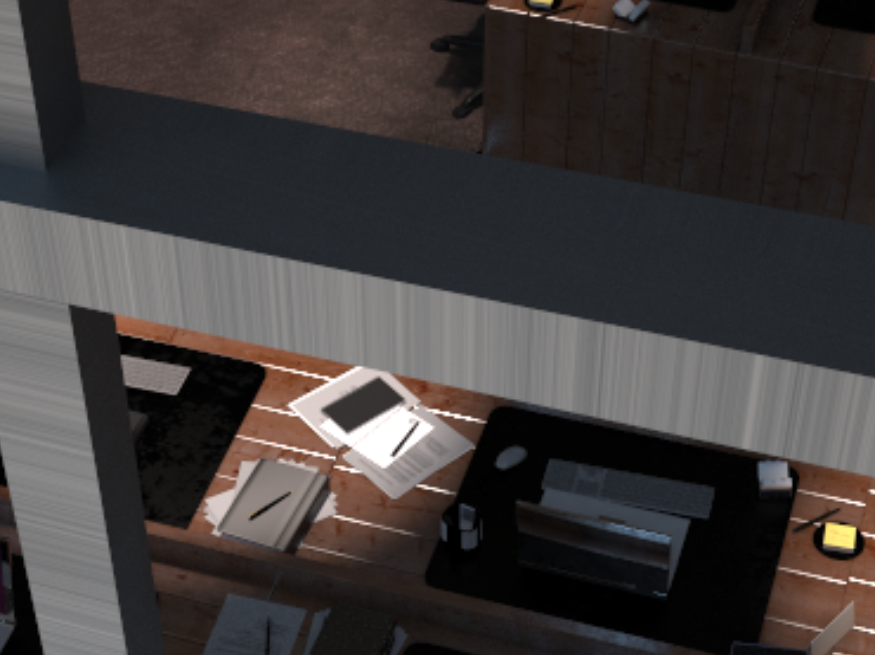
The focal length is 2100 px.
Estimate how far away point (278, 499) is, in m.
5.495
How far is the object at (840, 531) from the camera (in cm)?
537.9
